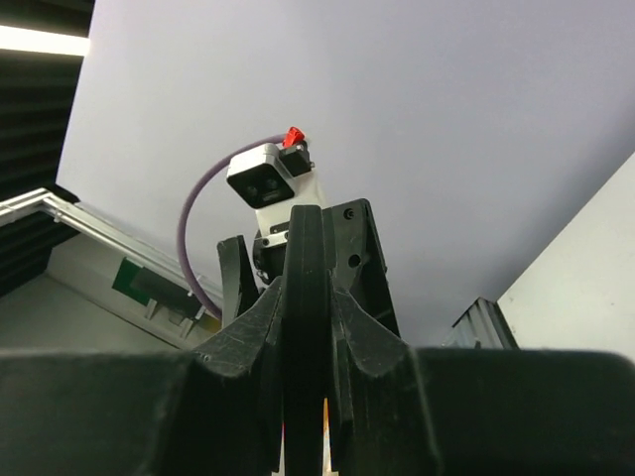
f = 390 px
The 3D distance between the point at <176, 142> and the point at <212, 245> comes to 22.3 centimetres.
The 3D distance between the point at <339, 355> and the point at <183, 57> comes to 74.8 centimetres.
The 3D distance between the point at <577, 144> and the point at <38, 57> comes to 248.8 centimetres.
